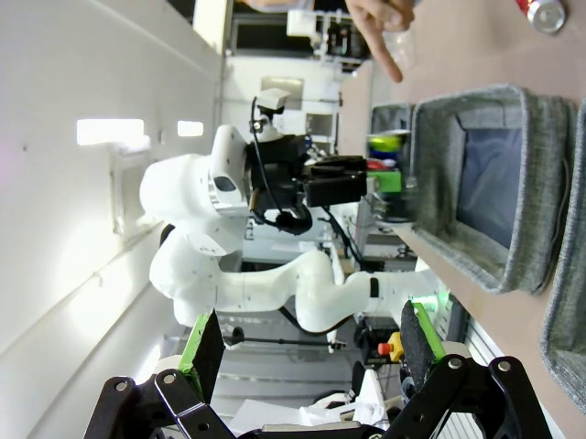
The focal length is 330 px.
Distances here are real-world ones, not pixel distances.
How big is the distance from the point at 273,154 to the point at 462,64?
398 millimetres

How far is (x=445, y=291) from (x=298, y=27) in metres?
4.584

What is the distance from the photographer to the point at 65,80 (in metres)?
1.632

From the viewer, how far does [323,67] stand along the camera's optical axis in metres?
5.099

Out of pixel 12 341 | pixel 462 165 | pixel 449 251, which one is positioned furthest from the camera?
pixel 12 341

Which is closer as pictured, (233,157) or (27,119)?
(233,157)

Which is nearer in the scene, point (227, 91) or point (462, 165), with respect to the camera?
point (462, 165)

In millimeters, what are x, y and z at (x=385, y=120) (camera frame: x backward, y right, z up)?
(-841, 249, 286)

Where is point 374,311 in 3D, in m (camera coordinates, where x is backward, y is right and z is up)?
(-0.882, 0.228, -0.231)

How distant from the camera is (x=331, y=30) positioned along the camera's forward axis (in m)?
4.211

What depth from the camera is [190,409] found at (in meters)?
0.081

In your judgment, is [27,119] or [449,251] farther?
[27,119]

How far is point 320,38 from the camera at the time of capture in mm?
4356

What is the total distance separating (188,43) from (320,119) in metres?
2.436

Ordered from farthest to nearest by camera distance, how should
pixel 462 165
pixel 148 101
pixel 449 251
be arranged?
pixel 148 101 → pixel 462 165 → pixel 449 251

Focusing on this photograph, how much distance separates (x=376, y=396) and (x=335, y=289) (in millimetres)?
499

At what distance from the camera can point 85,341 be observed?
195.6cm

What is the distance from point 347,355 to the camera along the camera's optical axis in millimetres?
3788

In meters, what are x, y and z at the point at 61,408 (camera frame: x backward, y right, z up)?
(-1.575, -1.499, -1.182)

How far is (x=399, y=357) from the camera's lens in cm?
100.6

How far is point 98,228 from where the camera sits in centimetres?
218.0

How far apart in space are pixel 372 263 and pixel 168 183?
1.768m

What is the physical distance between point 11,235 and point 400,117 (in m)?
1.858
